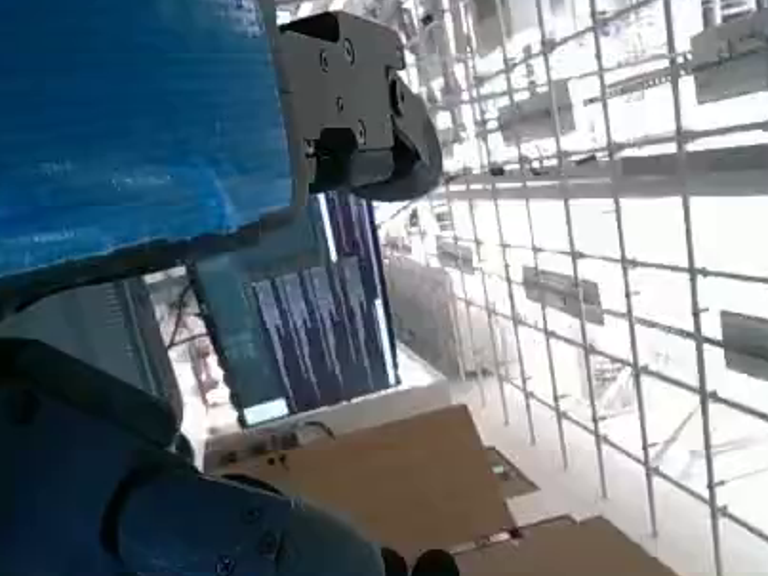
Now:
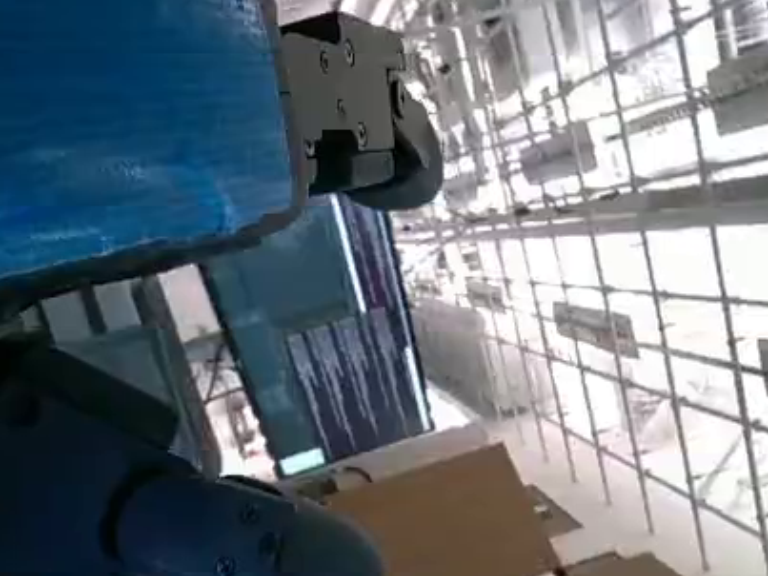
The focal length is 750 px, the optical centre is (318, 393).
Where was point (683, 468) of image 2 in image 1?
[639, 435]
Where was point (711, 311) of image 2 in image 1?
[678, 281]
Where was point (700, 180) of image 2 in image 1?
[676, 148]
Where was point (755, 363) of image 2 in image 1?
[717, 335]
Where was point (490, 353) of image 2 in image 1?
[457, 314]
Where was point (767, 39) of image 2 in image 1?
[751, 8]
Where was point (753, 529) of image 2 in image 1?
[703, 497]
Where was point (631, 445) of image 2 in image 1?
[591, 411]
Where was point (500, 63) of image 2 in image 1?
[483, 17]
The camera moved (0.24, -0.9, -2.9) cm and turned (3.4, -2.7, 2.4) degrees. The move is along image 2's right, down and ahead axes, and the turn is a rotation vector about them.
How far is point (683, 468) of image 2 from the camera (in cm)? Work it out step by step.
In image 1: (639, 435)
Lens distortion: small
Corrected for the turn = (639, 435) rotated by (-3.4, 2.7, -2.4) degrees = (686, 467)
Parallax in x = 686 - 683 = 3 px, too small to triangulate
Depth ≈ 383.9 cm
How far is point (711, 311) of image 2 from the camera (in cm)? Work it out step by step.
In image 1: (678, 281)
Lens distortion: small
Corrected for the turn = (678, 281) rotated by (-3.4, 2.7, -2.4) degrees = (715, 308)
Parallax in x = 715 - 711 = 4 px, too small to triangulate
Depth ≈ 335.9 cm
